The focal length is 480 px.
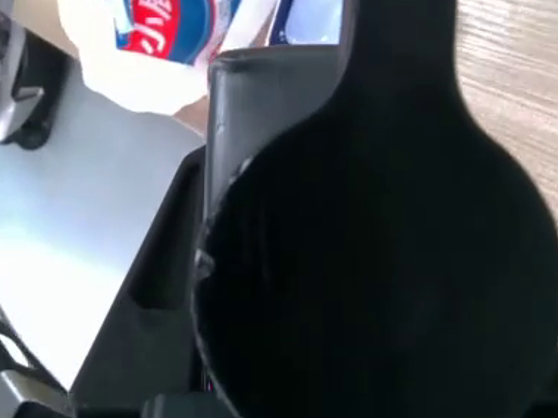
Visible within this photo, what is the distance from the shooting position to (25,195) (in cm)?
210.9

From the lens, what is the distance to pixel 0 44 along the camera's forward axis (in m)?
1.864

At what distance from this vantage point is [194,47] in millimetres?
410

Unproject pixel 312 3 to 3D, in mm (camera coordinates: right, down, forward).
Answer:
(24, -152, 349)

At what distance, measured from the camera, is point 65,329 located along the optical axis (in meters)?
1.836

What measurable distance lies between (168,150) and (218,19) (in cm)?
122.8

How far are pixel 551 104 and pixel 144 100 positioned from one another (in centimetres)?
34.9

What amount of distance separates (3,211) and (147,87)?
83.53 inches

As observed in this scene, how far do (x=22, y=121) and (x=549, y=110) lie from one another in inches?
78.84

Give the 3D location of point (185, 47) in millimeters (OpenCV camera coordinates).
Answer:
(-80, -139, 404)

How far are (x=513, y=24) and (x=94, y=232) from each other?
170.5cm

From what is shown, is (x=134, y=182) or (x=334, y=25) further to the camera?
(x=134, y=182)

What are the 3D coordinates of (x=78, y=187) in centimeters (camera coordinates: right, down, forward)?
(-79.9, -8.8, 187.2)

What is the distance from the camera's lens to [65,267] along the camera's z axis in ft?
6.132

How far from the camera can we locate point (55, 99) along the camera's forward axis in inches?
77.26

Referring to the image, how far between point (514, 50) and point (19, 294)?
2.206m

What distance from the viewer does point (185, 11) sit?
0.395 meters

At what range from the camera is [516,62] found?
0.324 metres

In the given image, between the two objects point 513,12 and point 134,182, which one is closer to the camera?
point 513,12

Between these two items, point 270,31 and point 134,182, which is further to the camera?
point 134,182

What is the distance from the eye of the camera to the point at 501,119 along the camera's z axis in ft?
1.071
